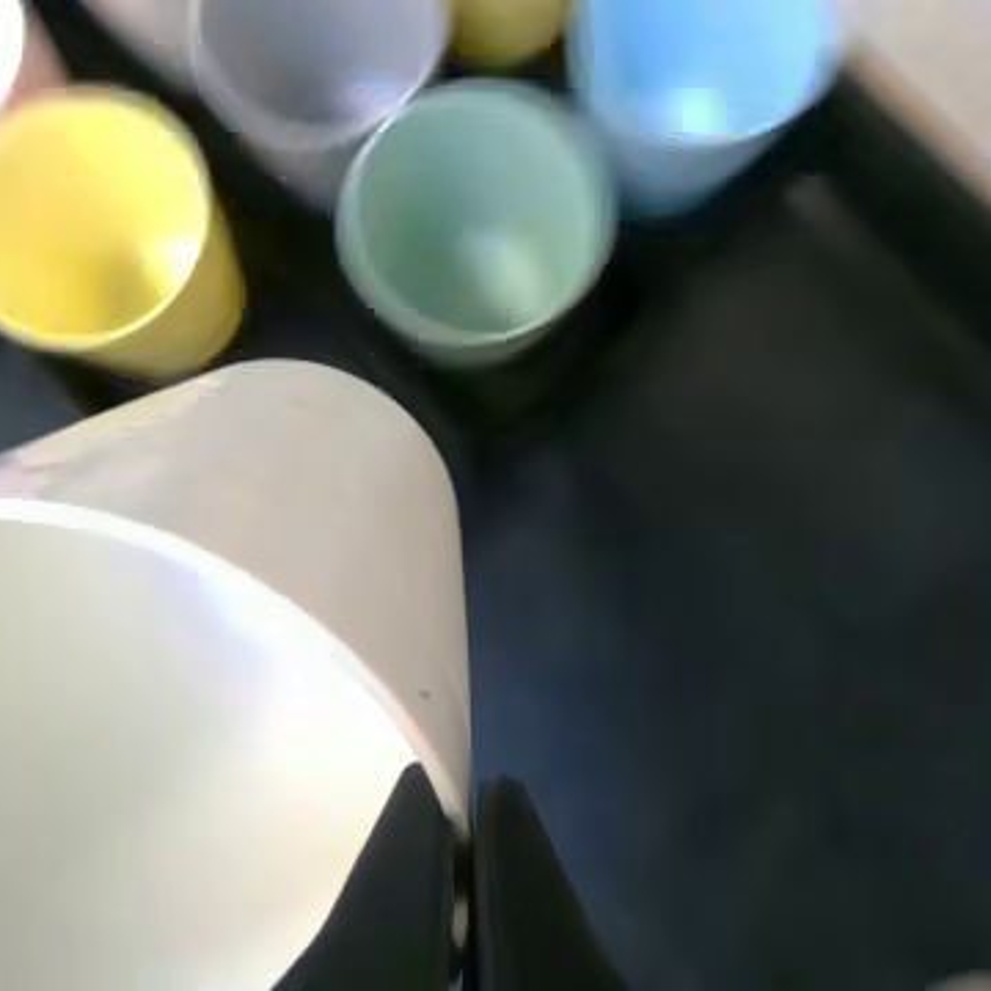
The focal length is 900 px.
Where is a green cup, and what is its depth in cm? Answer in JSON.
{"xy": [477, 202], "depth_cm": 31.5}
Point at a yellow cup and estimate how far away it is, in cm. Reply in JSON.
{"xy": [92, 249], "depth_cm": 31.6}
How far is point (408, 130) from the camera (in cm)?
28.2
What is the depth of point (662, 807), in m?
0.34
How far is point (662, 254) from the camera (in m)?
0.36
